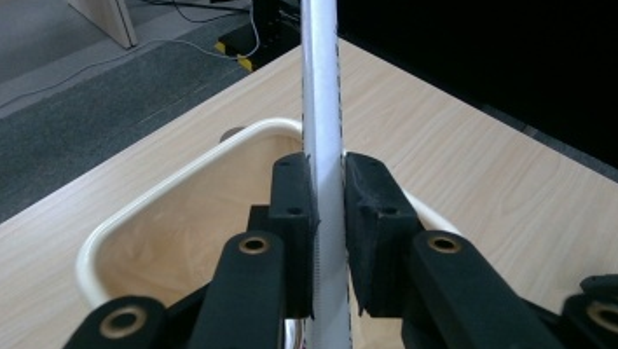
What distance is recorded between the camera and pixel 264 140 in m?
0.25

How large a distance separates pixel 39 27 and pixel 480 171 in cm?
192.8

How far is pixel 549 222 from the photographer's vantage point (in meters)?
0.39

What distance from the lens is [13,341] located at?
293mm

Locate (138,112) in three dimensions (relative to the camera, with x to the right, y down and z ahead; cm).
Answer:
(-60.9, -22.2, 132.6)

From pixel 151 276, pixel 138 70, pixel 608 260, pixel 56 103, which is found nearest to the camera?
pixel 151 276

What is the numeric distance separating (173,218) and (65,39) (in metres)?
1.75

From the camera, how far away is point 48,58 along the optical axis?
147.7cm

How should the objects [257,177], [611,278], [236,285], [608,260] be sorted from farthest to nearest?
[608,260], [611,278], [257,177], [236,285]

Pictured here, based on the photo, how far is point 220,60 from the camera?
60.13 inches

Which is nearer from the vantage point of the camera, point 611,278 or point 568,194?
point 611,278

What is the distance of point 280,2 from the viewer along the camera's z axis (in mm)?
1538

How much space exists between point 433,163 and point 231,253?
15.41 inches

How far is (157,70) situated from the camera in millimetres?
1470

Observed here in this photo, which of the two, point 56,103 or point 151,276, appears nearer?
point 151,276

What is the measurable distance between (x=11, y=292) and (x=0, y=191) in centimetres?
103.5

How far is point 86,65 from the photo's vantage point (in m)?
1.47

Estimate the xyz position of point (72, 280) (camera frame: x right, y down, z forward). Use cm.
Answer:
(-20.6, 9.2, 32.4)

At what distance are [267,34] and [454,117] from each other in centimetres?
121.3

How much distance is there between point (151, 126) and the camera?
1292 mm

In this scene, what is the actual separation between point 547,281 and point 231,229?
29.1 cm

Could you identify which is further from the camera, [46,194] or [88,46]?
[88,46]

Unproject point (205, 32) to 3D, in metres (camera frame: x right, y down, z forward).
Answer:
(-0.462, -0.632, 1.643)
